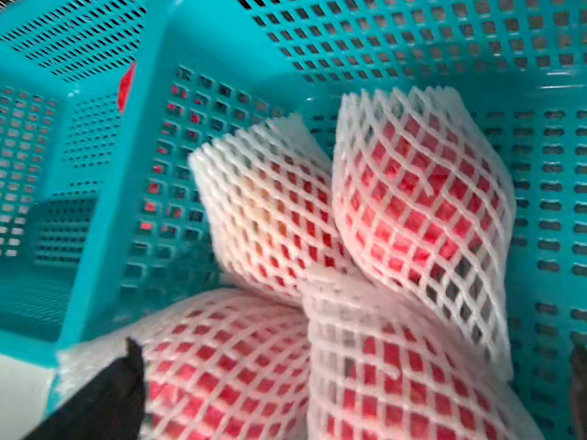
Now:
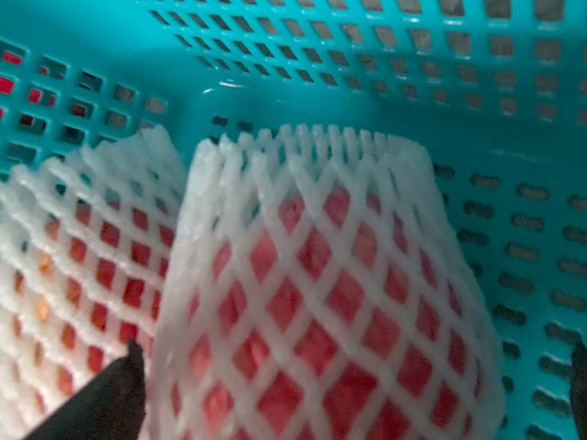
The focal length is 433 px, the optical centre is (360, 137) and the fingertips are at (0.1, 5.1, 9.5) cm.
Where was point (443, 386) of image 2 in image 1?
[473, 194]
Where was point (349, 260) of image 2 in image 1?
[421, 147]
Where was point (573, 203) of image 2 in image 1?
[547, 115]
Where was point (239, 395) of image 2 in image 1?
[377, 209]
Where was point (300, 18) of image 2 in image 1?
[378, 34]
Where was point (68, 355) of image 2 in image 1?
[282, 216]
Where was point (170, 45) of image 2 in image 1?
[288, 71]
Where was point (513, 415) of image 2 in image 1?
[529, 237]
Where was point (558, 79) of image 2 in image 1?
[522, 42]
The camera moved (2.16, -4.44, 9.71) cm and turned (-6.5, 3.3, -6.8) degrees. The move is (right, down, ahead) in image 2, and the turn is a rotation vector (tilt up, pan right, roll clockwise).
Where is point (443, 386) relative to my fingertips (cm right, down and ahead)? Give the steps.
In image 1: (473, 194)
Lens distortion: small
With the camera's turn undone = (473, 194) rotated by (6.5, -3.3, 6.8) degrees = (441, 155)
Disparity in y = 155 - 386 = -231 px
Pixels from centre = 155 - 137 = 18 px
Depth = (focal length × move down - pixels from centre × move ahead) / disparity = (433 × (-4.44) - 18 × 9.71) / (-231) = (-1922.52 - 174.78) / (-231) = -2097.3 / (-231) = 9.1 cm
Right of the camera ≈ 1.8 cm
Down from the camera ≈ 4.9 cm
From the fingertips = (right, down, depth) - fingertips = (1.8, 4.9, 9.1) - (0.1, 5.1, 9.5) = (1.7, -0.2, -0.4) cm
Is that point where the fingertips would close? yes
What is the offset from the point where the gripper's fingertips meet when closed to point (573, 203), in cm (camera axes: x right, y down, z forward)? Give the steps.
In image 1: (547, 115)
Lens distortion: small
With the camera's turn undone = (547, 115) rotated by (6.5, -3.3, 6.8) degrees = (524, 87)
Disparity in y = 87 - 203 = -116 px
Pixels from centre = 87 - 137 = -50 px
Depth = (focal length × move down - pixels from centre × move ahead) / disparity = (433 × (-4.44) - (-50) × 9.71) / (-116) = (-1922.52 - (-485.5)) / (-116) = -1437.02 / (-116) = 12.4 cm
Right of the camera = (x - centre x) × depth / focal length = (573 - 360) × 12.4 / 433 = 6.1 cm
Down from the camera = (y - centre y) × depth / focal length = (203 - 137) × 12.4 / 433 = 1.9 cm
From the fingertips = (right, down, depth) - fingertips = (6.1, 1.9, 12.4) - (0.1, 5.1, 9.5) = (6.0, -3.2, 2.9) cm
Is that point where the fingertips would close? no
